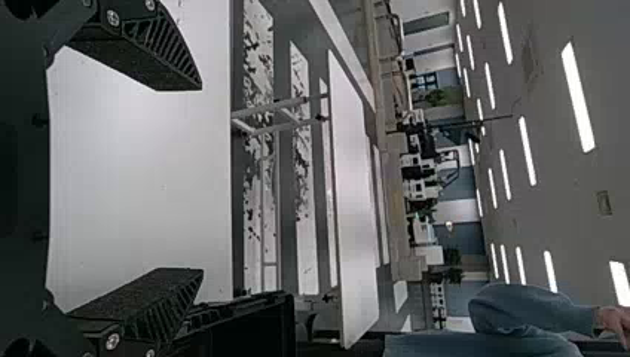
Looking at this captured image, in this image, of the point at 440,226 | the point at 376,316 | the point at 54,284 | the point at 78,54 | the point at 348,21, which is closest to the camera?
the point at 54,284

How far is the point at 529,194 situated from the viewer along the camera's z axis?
581.2cm

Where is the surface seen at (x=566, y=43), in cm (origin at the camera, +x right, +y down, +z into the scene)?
(285.7, -154.2, 370.3)

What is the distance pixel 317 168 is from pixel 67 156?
2833 mm

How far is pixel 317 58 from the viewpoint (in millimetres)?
3517

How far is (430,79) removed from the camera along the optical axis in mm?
9157

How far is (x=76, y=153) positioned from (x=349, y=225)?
107.9 centimetres

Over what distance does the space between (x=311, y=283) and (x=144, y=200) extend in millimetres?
2450

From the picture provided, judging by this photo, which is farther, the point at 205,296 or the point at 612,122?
the point at 612,122

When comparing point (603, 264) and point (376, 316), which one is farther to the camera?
point (603, 264)

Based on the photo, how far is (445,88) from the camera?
9.045m

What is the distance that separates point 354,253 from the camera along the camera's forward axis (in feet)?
4.425

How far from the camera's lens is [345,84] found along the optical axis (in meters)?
1.570

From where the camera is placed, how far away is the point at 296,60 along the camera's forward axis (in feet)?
9.690

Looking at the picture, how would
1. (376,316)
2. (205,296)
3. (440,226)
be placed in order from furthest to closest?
(440,226) > (376,316) > (205,296)

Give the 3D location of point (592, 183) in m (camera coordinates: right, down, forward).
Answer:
(2.977, 0.073, 3.500)

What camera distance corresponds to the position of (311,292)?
2.691 m

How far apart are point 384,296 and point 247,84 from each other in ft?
14.235

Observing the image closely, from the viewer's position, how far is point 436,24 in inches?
341.43

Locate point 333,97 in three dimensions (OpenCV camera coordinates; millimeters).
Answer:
(56, -331, 1343)

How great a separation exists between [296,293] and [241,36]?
1861 mm

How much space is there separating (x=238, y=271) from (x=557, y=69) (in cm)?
451.9

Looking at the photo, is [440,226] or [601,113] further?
[440,226]
